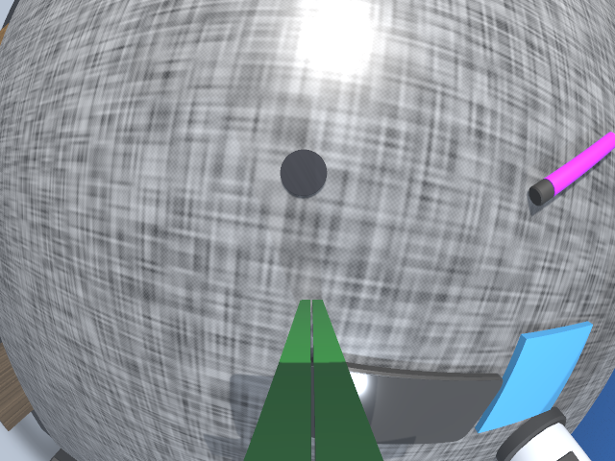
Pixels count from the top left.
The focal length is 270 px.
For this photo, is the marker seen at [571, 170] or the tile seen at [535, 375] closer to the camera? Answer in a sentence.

Of the tile seen at [535, 375] and the marker seen at [571, 170], the one nearer the lens is the marker.

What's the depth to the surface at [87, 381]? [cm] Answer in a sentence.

The surface at [87, 381] appears at a camera distance of 17.3 centimeters.

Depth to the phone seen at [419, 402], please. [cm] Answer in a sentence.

The z-distance from the camera to the phone seen at [419, 402] is 13.9 centimeters.

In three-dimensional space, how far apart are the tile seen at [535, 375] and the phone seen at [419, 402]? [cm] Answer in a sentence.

The phone seen at [419, 402] lies at a distance from the tile seen at [535, 375] of about 10.9 centimeters.

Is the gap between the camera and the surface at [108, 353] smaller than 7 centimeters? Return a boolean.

False

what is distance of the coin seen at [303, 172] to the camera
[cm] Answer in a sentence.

Measured from the camera, the coin seen at [303, 172] is 12.6 centimeters away.

